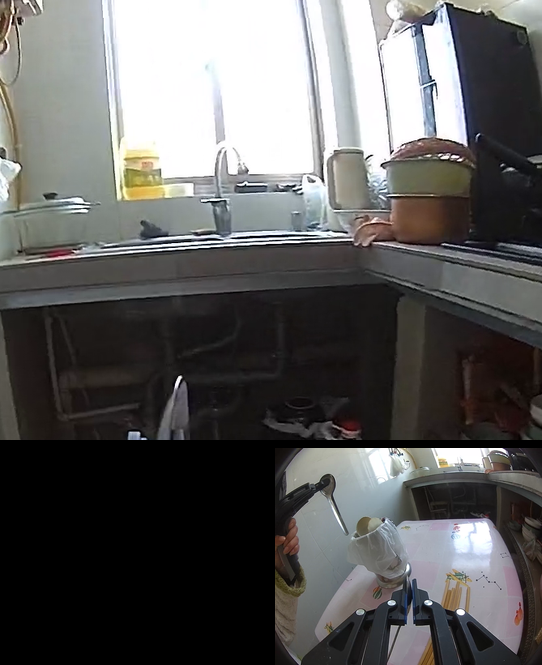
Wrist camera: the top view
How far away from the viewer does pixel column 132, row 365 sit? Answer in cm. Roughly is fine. 155 centimeters
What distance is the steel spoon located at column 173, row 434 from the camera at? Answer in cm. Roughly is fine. 10 centimeters
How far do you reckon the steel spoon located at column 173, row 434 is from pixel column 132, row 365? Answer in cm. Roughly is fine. 157 centimeters
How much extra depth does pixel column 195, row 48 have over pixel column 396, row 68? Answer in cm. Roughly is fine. 35 centimeters
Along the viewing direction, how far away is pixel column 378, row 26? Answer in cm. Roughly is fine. 157 centimeters
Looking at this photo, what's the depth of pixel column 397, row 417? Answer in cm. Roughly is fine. 112 centimeters
